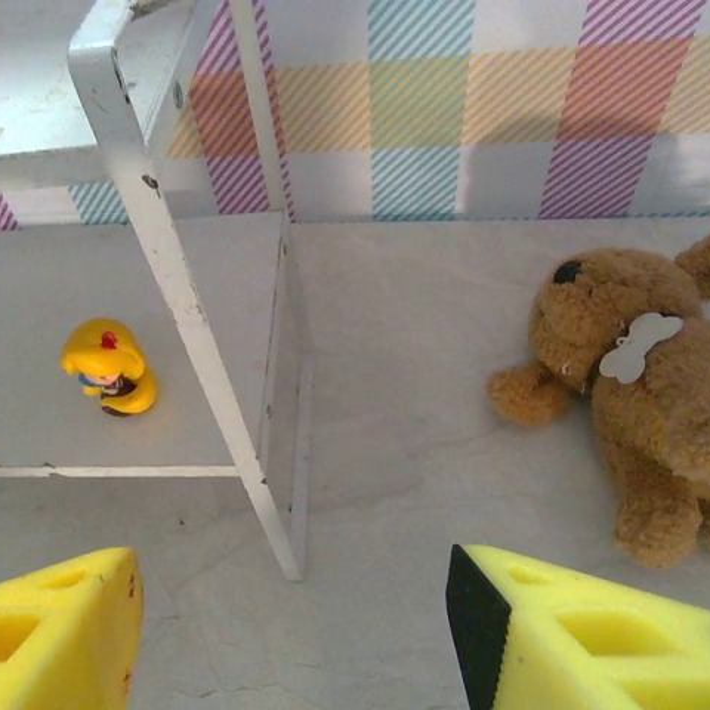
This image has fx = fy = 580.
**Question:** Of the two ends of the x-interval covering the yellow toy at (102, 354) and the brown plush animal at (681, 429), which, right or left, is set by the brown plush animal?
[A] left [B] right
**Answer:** B

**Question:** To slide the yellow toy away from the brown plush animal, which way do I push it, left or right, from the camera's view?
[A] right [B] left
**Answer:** B

